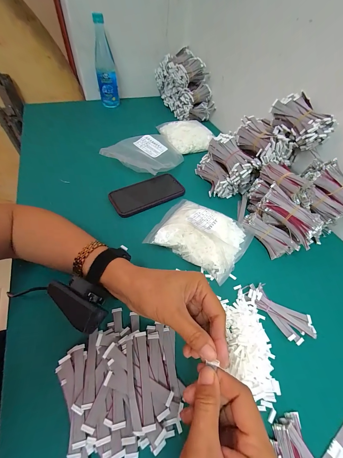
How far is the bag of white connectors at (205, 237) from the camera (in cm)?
34.4
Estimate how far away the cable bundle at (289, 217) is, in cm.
32.1
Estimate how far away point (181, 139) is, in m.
0.55
